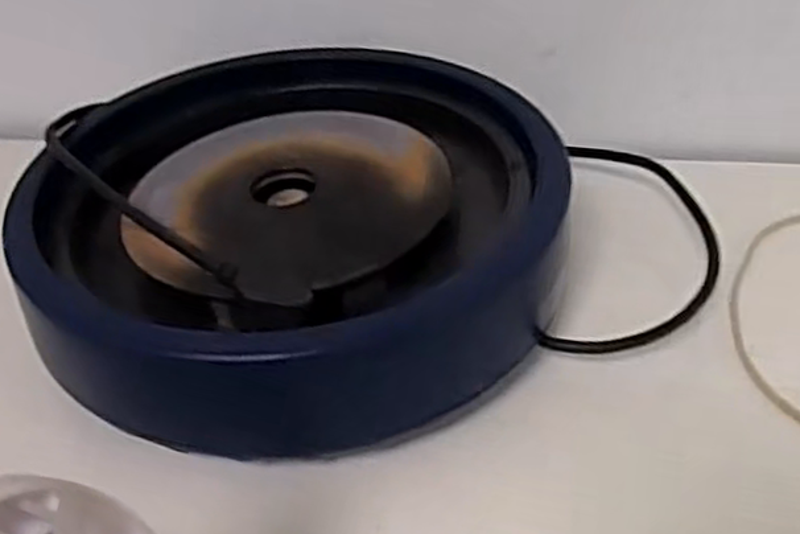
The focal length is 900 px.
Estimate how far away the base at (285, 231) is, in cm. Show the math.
Opposite edges: (3, 246), (564, 246)
Real span ≈ 32.1 cm
Span in pixels = 564 - 3 = 561 px
Distance = focal length · real span / span in pixels = 900 · 32.1 / 561 = 51.5 cm
